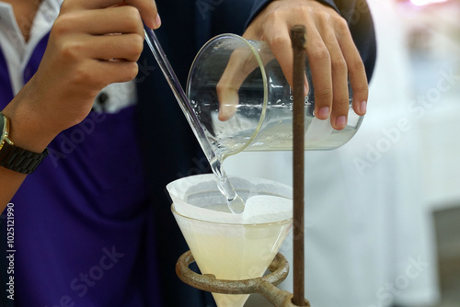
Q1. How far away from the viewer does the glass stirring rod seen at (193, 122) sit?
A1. I'd estimate 607 mm.

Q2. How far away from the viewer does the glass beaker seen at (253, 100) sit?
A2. I'd estimate 653 mm.

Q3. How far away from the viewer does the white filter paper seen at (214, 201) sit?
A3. I'd estimate 599 mm.

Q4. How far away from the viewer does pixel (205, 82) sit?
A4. I'd estimate 680 mm.

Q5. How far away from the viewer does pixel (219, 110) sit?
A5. I'd estimate 681 mm.

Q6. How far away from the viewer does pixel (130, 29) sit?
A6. I'd estimate 570 mm.

